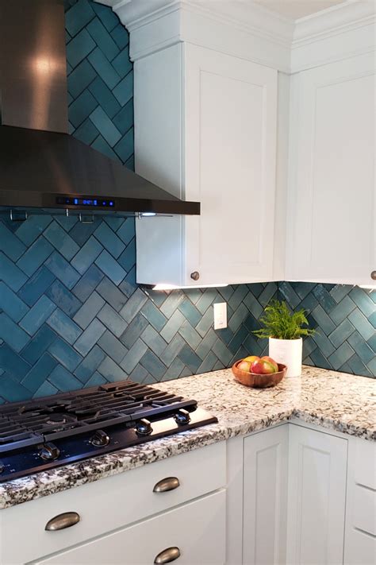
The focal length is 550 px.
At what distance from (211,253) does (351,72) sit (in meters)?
0.89

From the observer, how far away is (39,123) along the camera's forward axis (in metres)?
1.76

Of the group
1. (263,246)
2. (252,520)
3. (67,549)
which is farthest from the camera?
(263,246)

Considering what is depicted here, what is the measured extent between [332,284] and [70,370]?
1223 mm

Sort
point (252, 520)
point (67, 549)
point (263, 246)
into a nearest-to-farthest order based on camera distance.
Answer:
1. point (67, 549)
2. point (252, 520)
3. point (263, 246)

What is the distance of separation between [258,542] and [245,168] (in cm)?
139

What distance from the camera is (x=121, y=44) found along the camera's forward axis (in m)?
2.15

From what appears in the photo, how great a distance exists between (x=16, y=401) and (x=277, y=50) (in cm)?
170

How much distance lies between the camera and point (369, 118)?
2078 millimetres

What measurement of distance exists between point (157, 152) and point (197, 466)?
3.76 feet

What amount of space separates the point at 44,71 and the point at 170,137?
0.49 meters

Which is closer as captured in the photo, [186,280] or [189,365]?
[186,280]

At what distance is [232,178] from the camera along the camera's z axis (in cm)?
212

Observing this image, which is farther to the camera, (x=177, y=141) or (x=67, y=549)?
(x=177, y=141)

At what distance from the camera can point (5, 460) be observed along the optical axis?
1.45 meters

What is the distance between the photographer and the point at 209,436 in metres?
1.70

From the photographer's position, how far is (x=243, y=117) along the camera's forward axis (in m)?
2.13

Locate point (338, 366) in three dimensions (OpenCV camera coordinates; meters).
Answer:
(0.69, 0.39, 2.50)

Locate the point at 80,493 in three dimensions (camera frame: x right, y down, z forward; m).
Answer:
(-0.28, 0.56, 1.45)

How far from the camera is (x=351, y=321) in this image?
244 cm

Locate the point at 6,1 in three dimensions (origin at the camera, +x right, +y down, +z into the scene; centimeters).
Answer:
(-55, -86, 167)

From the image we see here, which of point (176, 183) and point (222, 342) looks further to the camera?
point (222, 342)

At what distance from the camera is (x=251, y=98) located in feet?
7.06
